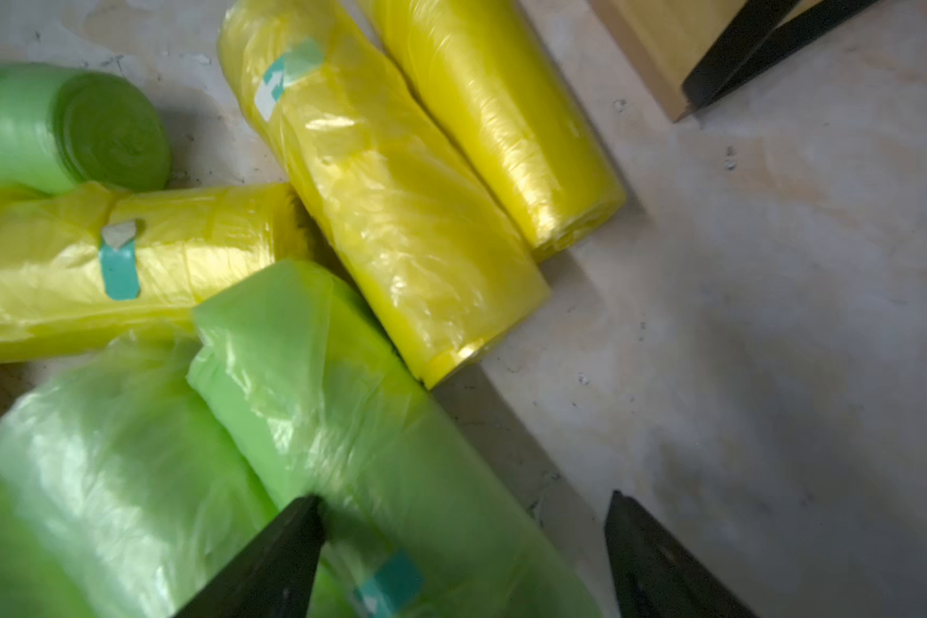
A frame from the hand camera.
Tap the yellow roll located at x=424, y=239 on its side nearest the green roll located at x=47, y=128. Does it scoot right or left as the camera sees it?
right

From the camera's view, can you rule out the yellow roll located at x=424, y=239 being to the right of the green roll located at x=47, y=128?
no

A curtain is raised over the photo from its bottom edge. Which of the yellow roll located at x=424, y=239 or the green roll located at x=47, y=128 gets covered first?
the yellow roll

